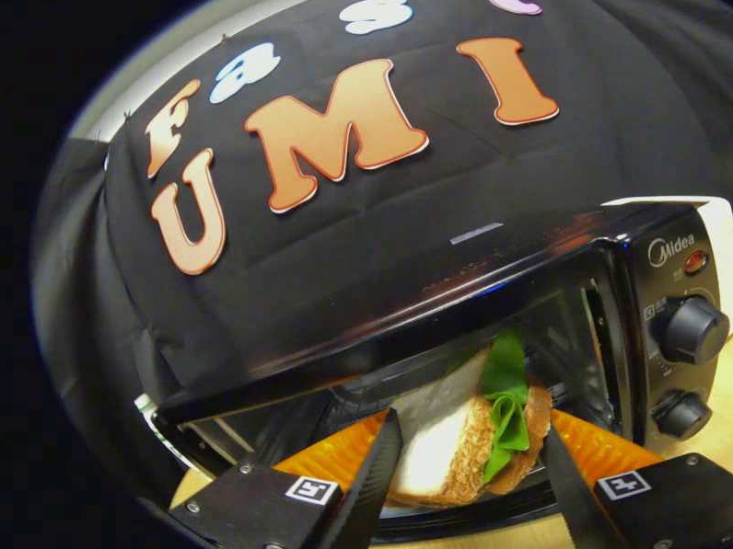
[request] Pixel (473, 151) from the orange tray at pixel (602, 451), distance? No need to be exact. Reply in plain English.
[reply] Around 570 mm.
[request] what is distance of pixel (661, 384) to the camera
No need to be exact. Reply in plain English.
[reply] Around 76 mm.
[request] Give me the depth of the toaster oven at pixel (676, 314). No need to be exact. Reply in plain English.
[reply] The camera is 70 mm from the toaster oven at pixel (676, 314).
[request] Tell me the distance from the viewpoint to pixel (473, 151). No need to be exact. Reply in plain English.
[reply] 503 mm from the camera.
[request] Where along the depth axis is pixel (376, 220), counting from the camera? No need to be exact. Reply in plain English.
[reply] The depth is 563 mm.
[request] For this image, determine the depth of the orange tray at pixel (602, 451). No need to be exact. Reply in plain English.
[reply] 64 mm.
[request] Is pixel (665, 274) more in the foreground than pixel (426, 160)?
[reply] Yes.
[request] Am I right that pixel (404, 260) is closer to the camera than pixel (671, 233), or not?
[reply] No.
